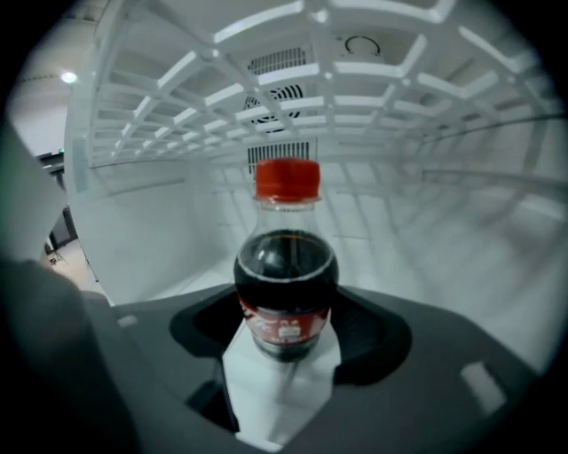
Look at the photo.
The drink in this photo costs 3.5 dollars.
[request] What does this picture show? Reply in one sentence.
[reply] A gripper's dark jaws are around a small red-capped bottle of dark soda inside a white compartment that looks like a fridge or freezer, with a white grid rack overhead.
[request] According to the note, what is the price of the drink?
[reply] The drink costs 3.5 dollars.
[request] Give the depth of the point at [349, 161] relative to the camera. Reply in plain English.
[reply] The distance between the lens and the point at [349, 161] is 138 millimetres.
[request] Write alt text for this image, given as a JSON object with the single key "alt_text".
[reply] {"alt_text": "Fisheye view of a red-capped bottle of dark soda between black gripper jaws, inside a white fridge-like compartment with a grid rack above"}
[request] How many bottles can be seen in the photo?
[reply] There is one bottle in the photo.
